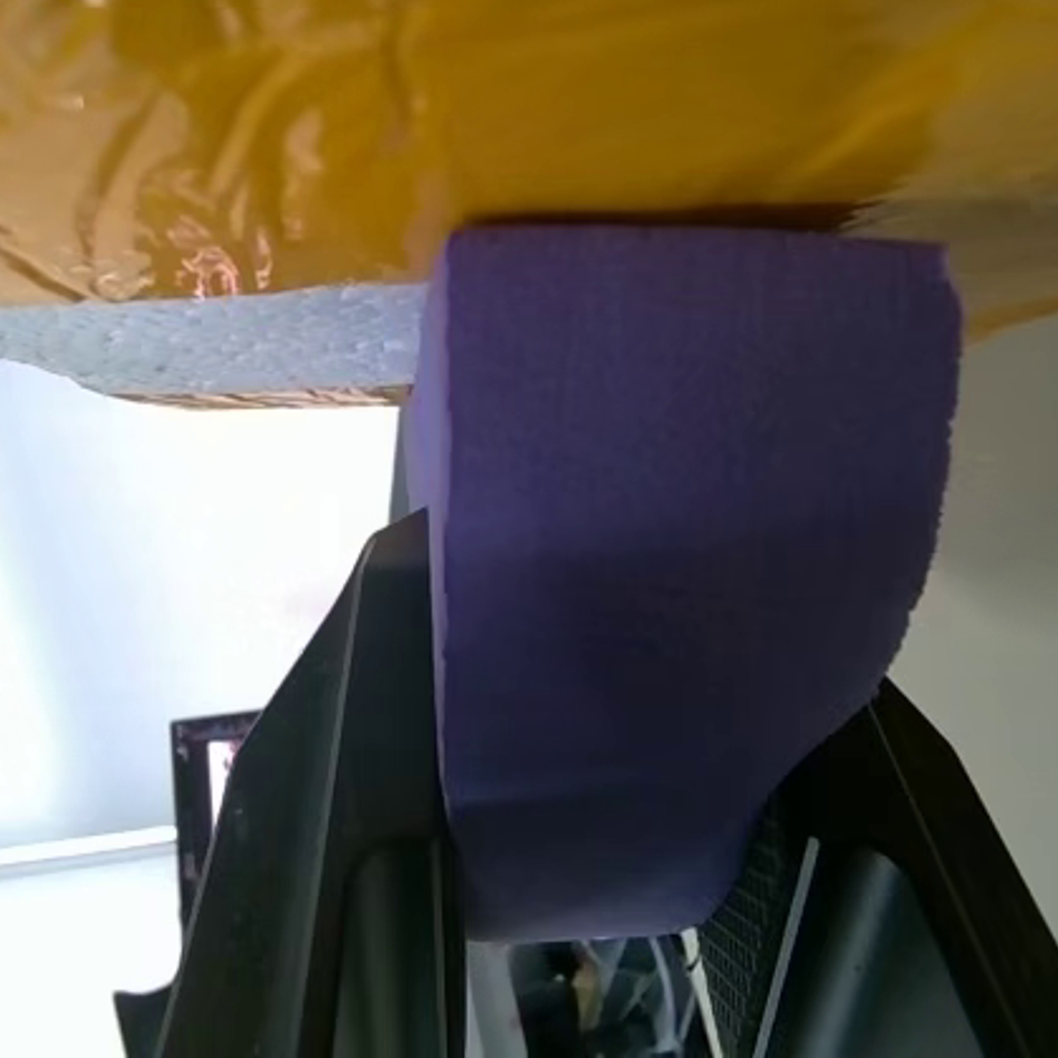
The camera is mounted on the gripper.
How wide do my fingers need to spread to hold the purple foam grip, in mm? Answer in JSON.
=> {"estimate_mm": 29}
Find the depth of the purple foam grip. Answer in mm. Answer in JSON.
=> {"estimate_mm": 57}
